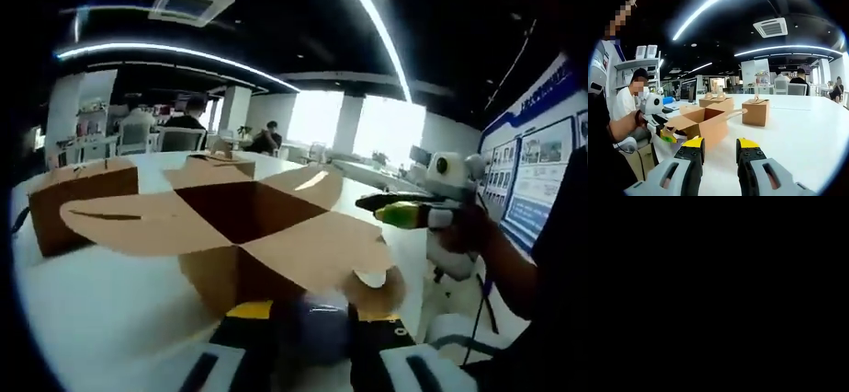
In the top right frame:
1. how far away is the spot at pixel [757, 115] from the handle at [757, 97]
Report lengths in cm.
8.0 cm.
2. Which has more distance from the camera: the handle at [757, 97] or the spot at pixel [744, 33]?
The spot at pixel [744, 33].
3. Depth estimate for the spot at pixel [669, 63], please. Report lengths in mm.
4028 mm.
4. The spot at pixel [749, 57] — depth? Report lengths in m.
4.519 m.
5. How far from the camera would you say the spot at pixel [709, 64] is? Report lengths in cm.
513.0 cm.
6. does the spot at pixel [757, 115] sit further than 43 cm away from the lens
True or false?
False.
